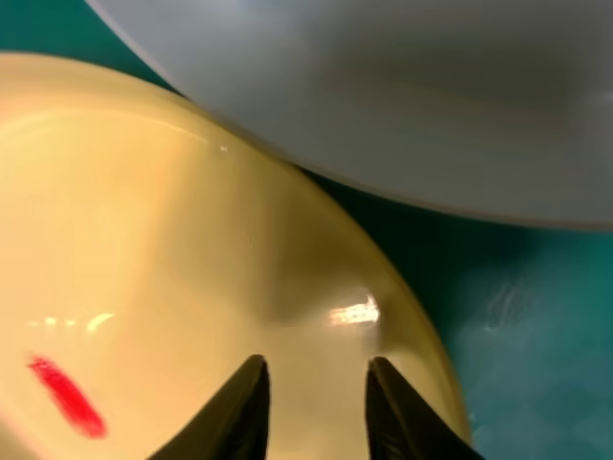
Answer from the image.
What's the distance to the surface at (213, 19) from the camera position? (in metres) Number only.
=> 0.084
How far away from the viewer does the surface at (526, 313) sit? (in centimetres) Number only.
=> 9.5
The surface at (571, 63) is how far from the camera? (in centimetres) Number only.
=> 7.3
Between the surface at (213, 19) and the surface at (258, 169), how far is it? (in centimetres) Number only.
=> 3.2
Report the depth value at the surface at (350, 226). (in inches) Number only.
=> 3.8
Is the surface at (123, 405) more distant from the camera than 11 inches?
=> no
